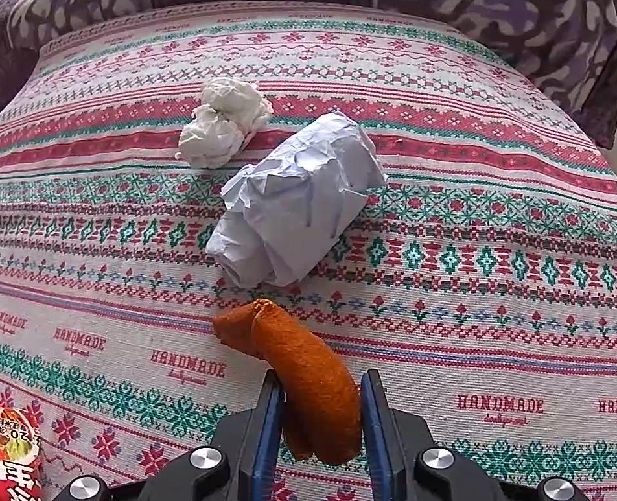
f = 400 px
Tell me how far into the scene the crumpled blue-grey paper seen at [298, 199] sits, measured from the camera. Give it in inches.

6.2in.

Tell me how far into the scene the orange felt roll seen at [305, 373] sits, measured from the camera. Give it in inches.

4.0in.

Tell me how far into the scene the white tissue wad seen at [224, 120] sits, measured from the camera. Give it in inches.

8.2in.

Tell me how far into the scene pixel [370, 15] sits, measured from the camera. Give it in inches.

12.3in.

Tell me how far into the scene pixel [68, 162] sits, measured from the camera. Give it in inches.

10.1in.

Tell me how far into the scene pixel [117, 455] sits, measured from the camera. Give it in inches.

5.9in.

